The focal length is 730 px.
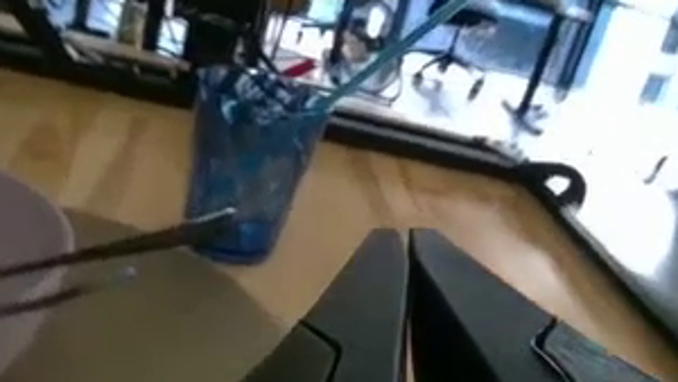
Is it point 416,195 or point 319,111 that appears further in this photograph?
point 416,195

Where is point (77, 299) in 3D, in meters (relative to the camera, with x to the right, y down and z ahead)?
(-0.141, 0.058, 0.404)

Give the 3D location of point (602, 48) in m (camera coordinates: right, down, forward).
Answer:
(1.750, -0.948, 4.798)

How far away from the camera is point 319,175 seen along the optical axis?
676 mm

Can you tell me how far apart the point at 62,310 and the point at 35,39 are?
38.7 centimetres

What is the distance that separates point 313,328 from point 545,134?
14.627 ft

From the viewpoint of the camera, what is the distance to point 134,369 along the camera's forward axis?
0.37m

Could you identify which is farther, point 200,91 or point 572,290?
point 572,290

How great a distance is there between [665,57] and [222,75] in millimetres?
4902

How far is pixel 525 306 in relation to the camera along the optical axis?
8.0 centimetres

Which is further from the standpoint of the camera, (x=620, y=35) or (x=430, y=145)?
(x=620, y=35)

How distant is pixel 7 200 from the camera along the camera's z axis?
0.35 m

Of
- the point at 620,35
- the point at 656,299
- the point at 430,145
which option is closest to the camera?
the point at 656,299

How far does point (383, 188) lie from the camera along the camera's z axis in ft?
2.26

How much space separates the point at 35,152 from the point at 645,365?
46.7 centimetres

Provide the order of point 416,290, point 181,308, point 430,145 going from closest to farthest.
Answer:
point 416,290
point 181,308
point 430,145

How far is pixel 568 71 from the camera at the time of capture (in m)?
4.79

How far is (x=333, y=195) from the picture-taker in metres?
0.64

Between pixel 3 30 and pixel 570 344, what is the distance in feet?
2.53

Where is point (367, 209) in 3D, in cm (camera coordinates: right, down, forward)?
(2.4, 1.5, 63.4)

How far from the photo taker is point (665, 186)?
4089 mm

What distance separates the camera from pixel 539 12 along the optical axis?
14.545 ft

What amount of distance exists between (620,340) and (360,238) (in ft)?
0.68
